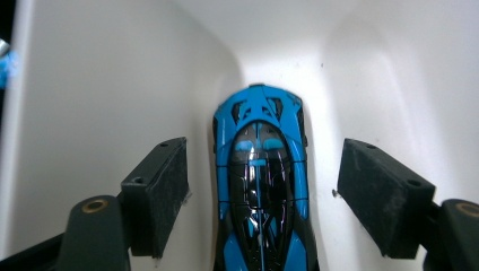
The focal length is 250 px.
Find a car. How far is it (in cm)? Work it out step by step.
Pixel: (264, 238)
Opposite edges: (217, 177), (307, 177)
Apparent size = 307 − 217 = 90 px
True size ≈ 6.1 cm
Depth = focal length × true size / apparent size = 250 × 6.1 / 90 = 16.9 cm
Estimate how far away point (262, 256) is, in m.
0.15
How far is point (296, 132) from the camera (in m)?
0.17
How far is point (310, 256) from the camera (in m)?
0.15
